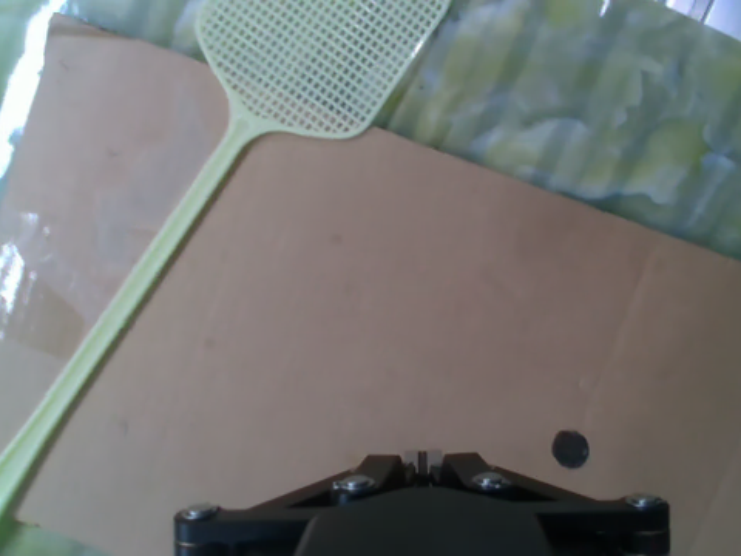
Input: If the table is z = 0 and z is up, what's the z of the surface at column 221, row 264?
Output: It's 0.0 centimeters up.
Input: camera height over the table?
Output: It's 38.9 centimeters up.
